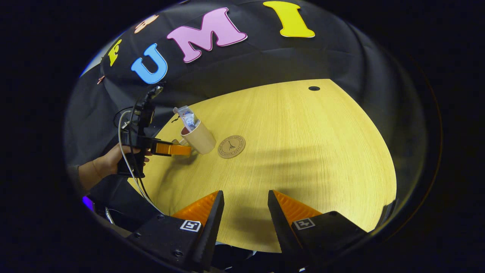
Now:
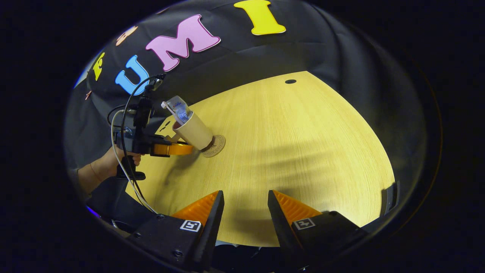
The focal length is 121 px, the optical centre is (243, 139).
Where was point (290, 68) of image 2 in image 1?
[314, 74]
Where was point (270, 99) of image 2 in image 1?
[293, 103]
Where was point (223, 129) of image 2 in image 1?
[240, 128]
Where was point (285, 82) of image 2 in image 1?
[309, 88]
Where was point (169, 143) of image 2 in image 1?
moved
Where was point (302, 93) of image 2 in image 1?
[325, 102]
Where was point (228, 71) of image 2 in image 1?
[251, 69]
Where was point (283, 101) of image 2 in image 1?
[307, 108]
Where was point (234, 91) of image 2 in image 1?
[255, 90]
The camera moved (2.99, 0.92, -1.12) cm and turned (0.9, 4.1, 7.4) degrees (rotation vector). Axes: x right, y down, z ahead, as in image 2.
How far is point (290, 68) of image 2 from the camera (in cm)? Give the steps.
In image 1: (314, 74)
Lens distortion: too large to triangulate
Depth by eye: about 49.5 cm
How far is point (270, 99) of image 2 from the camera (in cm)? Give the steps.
In image 1: (293, 103)
Lens distortion: too large to triangulate
Depth by eye: about 40.6 cm
